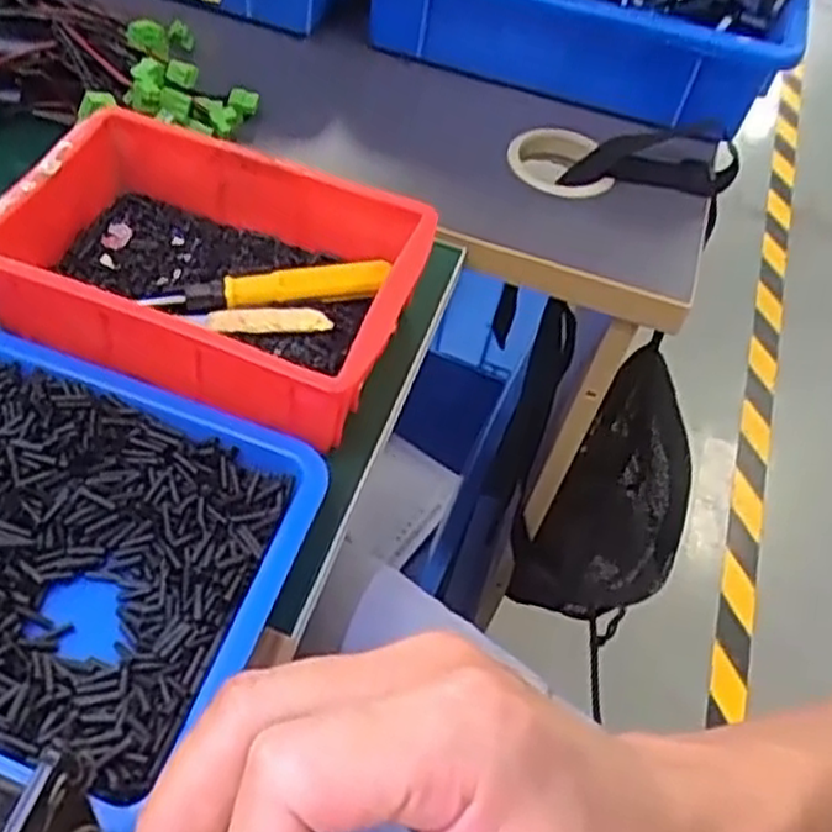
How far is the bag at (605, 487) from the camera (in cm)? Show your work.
Opposite edges: (670, 375), (510, 600)
True size: about 22.4 cm
Apparent size = sqrt((670 - 510)^2 + (600 - 375)^2) = 276 px
Focal length: about 910 px
Distance = focal length * true size / apparent size = 910 * 22.4 / 276 = 73.9 cm
